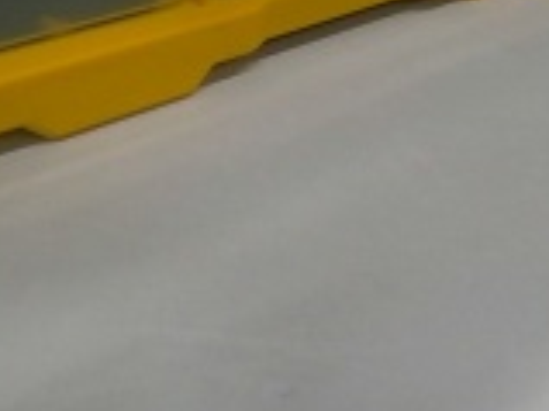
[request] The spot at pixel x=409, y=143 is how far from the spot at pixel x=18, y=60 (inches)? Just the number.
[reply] 4.6
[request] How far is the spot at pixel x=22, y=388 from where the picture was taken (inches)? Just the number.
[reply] 6.2
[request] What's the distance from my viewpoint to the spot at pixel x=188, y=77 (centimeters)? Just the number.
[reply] 24.6
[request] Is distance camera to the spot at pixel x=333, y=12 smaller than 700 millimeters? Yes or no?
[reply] Yes
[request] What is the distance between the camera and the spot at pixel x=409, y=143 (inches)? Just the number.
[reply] 9.3
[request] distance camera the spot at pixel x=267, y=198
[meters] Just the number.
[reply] 0.212
